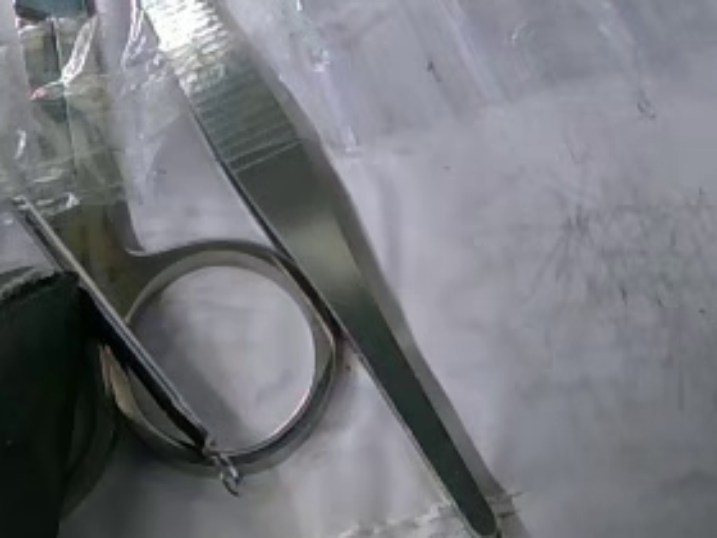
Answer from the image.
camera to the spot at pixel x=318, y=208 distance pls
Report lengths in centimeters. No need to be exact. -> Around 11 centimeters.
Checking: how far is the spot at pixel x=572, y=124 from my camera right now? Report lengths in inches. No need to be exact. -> Around 5 inches.
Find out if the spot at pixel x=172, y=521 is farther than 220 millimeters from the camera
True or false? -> False.
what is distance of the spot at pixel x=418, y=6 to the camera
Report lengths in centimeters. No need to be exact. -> Around 13 centimeters.
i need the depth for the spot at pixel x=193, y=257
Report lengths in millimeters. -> Around 107 millimeters.
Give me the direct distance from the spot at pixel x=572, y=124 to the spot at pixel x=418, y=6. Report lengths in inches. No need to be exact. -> Around 1 inch.
